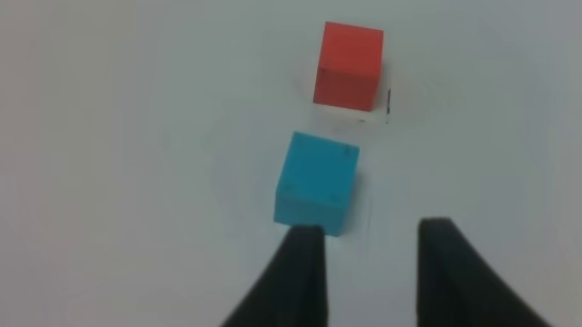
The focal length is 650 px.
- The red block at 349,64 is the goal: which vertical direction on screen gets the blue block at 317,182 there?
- up
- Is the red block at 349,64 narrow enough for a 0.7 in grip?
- no
